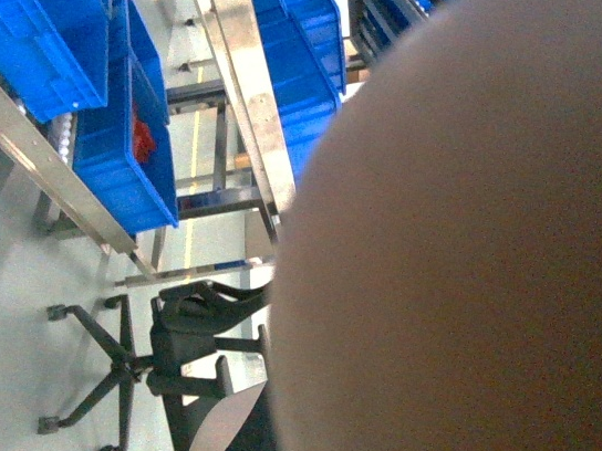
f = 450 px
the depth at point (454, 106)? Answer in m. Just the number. 0.063
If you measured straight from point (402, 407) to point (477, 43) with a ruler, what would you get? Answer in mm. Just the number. 53
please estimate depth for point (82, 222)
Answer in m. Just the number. 1.285
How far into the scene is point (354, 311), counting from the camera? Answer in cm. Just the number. 6.5
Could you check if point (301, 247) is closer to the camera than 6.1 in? Yes.
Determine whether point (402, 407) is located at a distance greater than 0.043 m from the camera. Yes.
